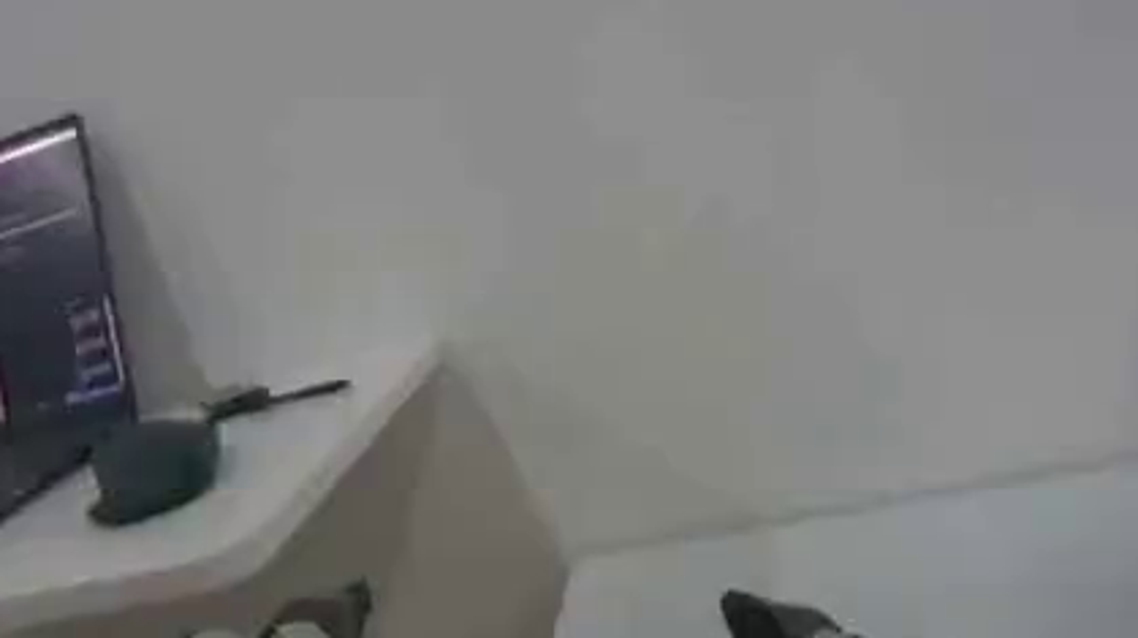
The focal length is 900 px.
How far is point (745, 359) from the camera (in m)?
0.660
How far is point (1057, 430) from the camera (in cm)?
62.9
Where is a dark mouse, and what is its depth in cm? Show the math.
Pixel: (158, 462)
Edges: (96, 472), (215, 472)
Apparent size = 215 - 96 = 119 px
Physical size ≈ 5.9 cm
Distance = focal length · physical size / apparent size = 900 · 5.9 / 119 = 44.6 cm
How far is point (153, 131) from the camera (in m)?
0.694
